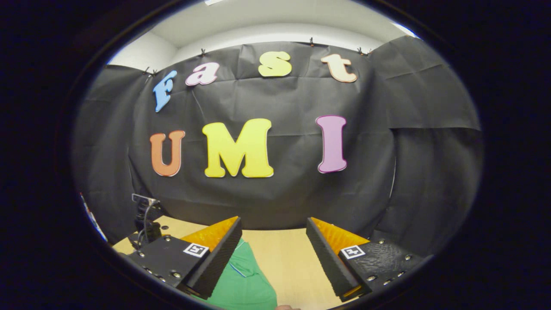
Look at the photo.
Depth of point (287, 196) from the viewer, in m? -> It's 0.669 m away.
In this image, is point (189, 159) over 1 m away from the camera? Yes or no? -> No.
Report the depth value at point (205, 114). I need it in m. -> Roughly 0.671 m.
